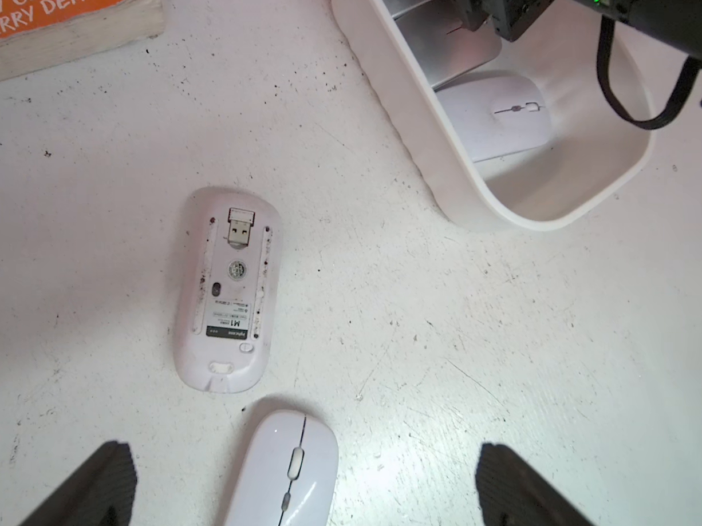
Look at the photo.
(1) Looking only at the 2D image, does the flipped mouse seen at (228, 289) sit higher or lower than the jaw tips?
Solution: In the 2D image, the flipped mouse seen at (228, 289) appears higher than the jaw tips.
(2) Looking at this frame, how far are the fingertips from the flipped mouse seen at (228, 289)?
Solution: I estimate 5.6 in.
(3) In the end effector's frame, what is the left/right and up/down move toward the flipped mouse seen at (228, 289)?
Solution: Move 2.0 in to the left and 1.3 in down.
